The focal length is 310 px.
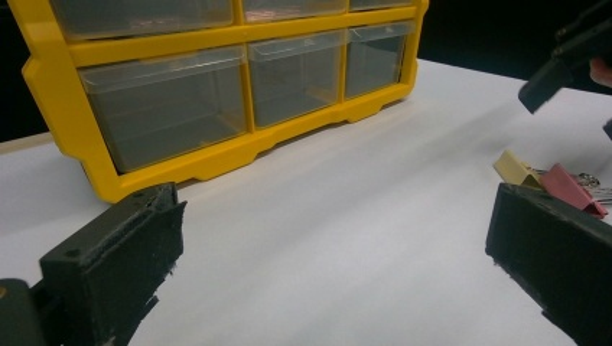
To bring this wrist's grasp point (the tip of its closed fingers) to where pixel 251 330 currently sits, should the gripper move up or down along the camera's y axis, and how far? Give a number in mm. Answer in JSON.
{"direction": "down", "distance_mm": 76}

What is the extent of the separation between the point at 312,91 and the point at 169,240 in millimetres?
276

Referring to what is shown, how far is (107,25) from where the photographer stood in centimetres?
19.4

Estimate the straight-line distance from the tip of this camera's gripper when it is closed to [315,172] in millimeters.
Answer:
178

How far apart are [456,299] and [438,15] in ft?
1.98

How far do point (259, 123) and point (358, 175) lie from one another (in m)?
0.11

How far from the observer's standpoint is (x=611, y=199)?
258 millimetres

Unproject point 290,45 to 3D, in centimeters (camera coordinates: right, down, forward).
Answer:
(-1.3, -11.4, 27.7)

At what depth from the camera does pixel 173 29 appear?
0.719ft

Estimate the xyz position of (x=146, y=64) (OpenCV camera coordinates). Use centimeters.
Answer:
(-10.9, -7.5, 21.3)

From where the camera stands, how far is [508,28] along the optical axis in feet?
1.76

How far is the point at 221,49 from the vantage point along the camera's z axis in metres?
0.24

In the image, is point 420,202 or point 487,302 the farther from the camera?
point 420,202

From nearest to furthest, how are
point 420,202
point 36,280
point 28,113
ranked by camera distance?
point 36,280
point 420,202
point 28,113

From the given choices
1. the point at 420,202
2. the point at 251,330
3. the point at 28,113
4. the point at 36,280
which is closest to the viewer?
the point at 251,330

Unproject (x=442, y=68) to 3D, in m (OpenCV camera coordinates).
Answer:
(0.254, -0.196, 0.581)

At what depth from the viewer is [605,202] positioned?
25.5 centimetres

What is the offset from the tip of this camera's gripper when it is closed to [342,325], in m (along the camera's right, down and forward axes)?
(0.010, 0.075, 0.055)

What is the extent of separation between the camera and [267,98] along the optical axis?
11.82 inches

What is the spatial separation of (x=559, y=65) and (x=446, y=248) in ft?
0.57

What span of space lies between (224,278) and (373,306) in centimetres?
9.1

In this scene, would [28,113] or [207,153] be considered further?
[28,113]

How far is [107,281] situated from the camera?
62 mm

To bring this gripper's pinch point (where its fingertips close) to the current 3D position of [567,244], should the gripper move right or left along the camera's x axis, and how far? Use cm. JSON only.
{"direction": "right", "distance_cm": 3.9}

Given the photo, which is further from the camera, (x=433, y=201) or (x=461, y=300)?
(x=433, y=201)

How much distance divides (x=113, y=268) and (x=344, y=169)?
245 mm

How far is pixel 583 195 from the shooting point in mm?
225
